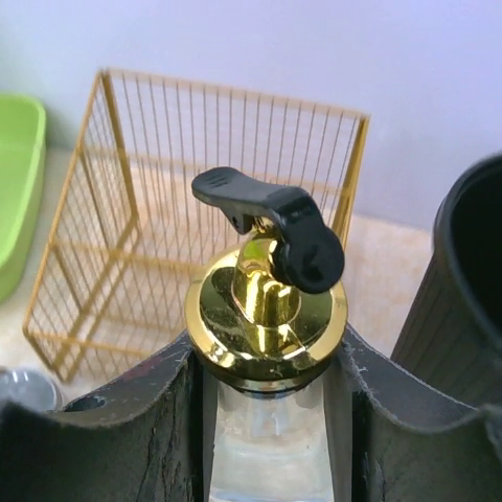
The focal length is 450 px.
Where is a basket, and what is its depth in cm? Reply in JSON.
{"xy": [168, 128], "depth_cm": 62.6}
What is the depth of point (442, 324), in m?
0.29
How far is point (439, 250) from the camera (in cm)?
28.2
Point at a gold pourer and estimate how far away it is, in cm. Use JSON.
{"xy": [264, 295], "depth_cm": 9.4}
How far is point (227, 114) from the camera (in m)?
0.60
